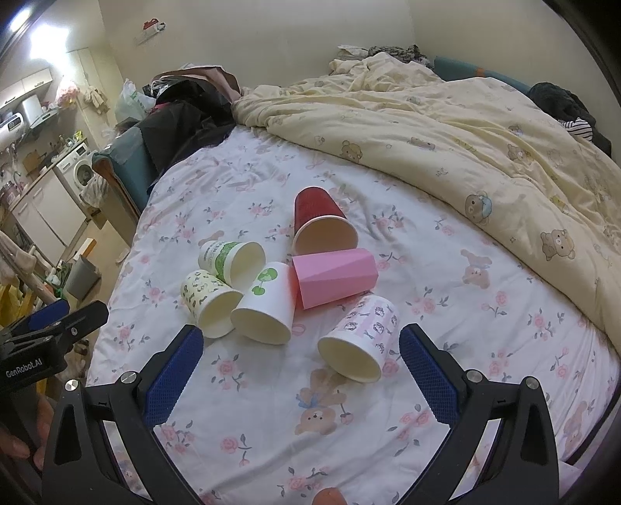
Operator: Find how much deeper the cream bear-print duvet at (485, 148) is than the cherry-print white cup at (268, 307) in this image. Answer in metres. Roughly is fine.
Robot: approx. 0.13 meters
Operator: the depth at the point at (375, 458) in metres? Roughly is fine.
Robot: approx. 0.16 meters
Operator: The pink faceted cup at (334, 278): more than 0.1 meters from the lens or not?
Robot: yep
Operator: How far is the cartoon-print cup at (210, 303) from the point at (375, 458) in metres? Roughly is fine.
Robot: approx. 0.24 meters
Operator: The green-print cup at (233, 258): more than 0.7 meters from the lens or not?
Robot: nope
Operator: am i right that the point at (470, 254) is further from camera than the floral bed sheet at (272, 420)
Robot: yep
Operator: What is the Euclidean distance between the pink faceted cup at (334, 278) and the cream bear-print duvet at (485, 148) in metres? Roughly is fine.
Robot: approx. 0.47 meters
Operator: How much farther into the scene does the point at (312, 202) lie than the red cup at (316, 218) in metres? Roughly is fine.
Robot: approx. 0.04 meters
